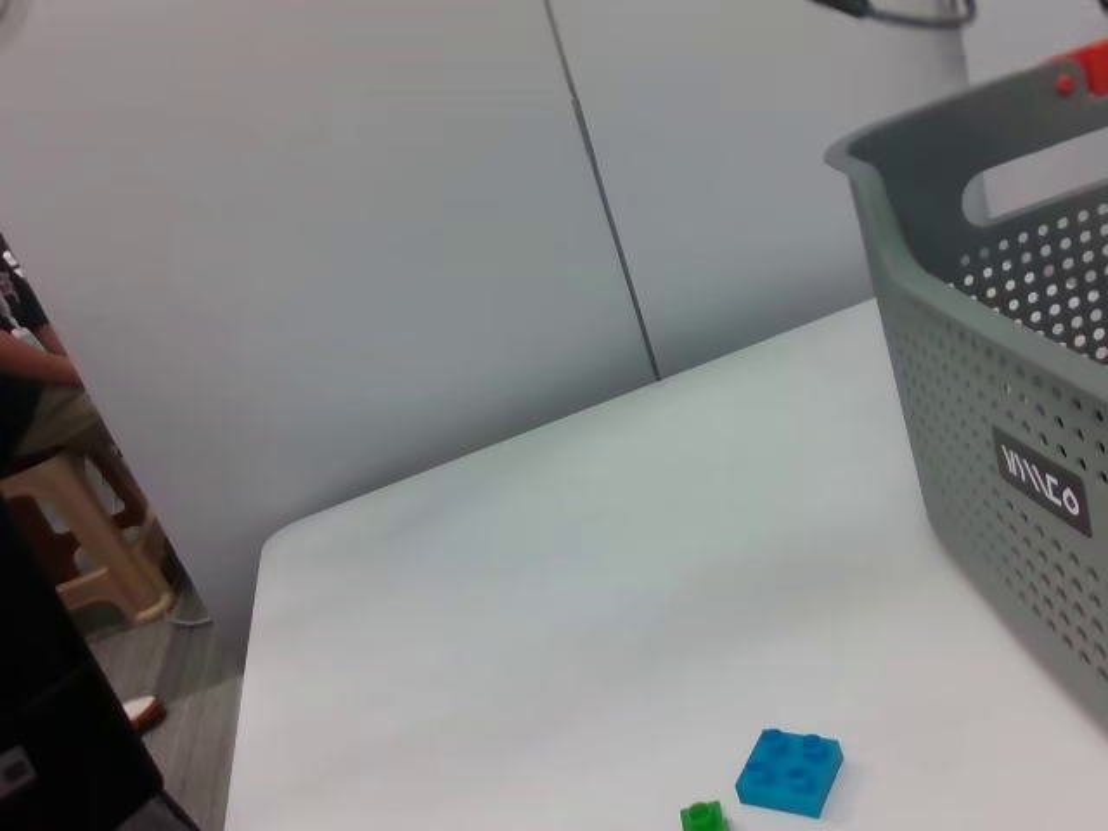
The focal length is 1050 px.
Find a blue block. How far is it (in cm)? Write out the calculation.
Location: (790, 771)
Endpoints: (747, 763), (834, 780)
Size in the image = √((834 − 747)² + (780 − 763)²) = 89 px
True size ≈ 3.3 cm
Distance = focal length × true size ÷ size in the image = 1050 × 3.3 ÷ 89 = 38.9 cm
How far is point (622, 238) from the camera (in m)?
0.795
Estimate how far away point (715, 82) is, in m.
0.770
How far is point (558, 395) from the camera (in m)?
0.819
